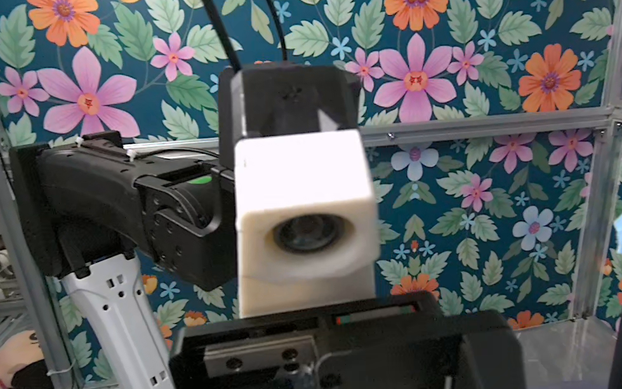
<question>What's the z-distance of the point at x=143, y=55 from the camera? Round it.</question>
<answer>26 in.</answer>
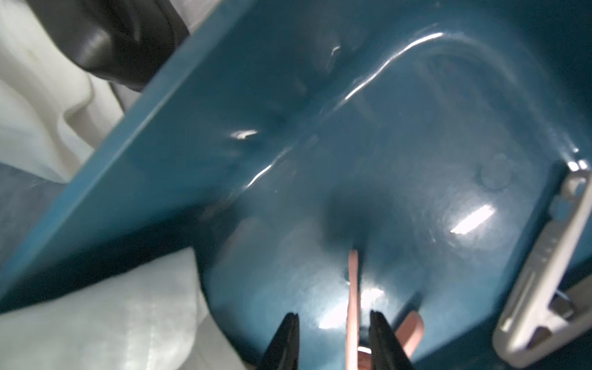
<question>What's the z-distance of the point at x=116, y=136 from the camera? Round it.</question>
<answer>3 in.</answer>
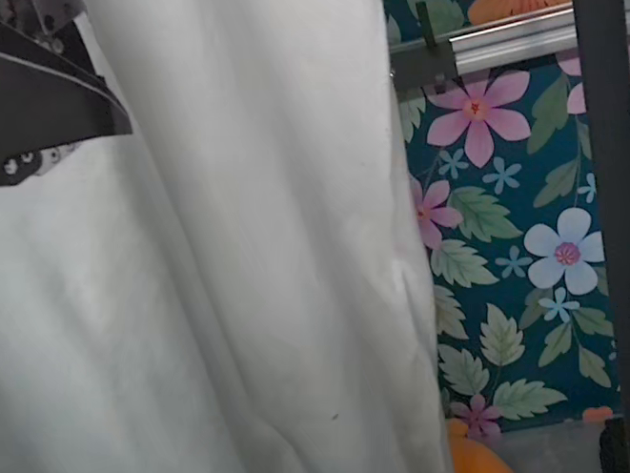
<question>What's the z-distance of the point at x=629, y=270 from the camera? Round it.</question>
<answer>11 in.</answer>
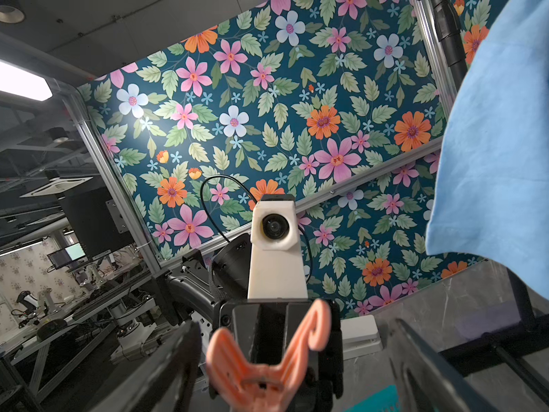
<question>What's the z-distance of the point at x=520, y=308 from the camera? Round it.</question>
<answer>16 in.</answer>
